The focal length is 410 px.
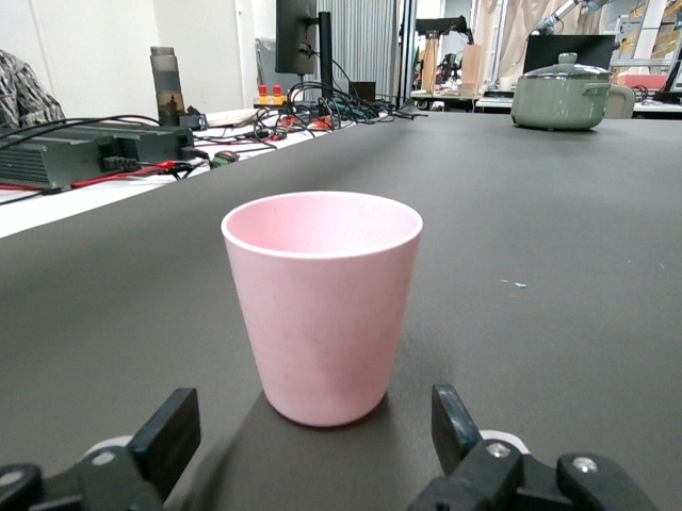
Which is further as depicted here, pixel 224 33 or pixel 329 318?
pixel 224 33

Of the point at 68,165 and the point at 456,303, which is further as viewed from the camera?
the point at 68,165

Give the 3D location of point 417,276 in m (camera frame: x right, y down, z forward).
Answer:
(0.052, 0.012, 0.297)

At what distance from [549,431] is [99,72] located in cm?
281.0

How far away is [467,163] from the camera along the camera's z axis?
0.69 meters

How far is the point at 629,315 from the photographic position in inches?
9.80

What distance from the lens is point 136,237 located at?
0.36 metres

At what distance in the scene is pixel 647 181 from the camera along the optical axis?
0.58 m

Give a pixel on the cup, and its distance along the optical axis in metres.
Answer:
(321, 303), 0.134 metres

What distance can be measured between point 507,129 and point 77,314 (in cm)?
117.5

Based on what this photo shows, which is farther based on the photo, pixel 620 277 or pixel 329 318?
pixel 620 277

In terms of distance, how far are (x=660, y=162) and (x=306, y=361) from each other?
82.4 cm

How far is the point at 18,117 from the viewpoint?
4.586ft

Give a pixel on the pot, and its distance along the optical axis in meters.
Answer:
(564, 94), 1.073 meters

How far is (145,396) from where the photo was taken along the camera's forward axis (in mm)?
184

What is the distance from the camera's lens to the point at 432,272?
305mm

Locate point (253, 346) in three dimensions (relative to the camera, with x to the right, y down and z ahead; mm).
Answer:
(-37, 35, 167)

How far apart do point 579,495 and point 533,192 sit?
491 mm

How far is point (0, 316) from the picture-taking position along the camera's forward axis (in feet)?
0.80
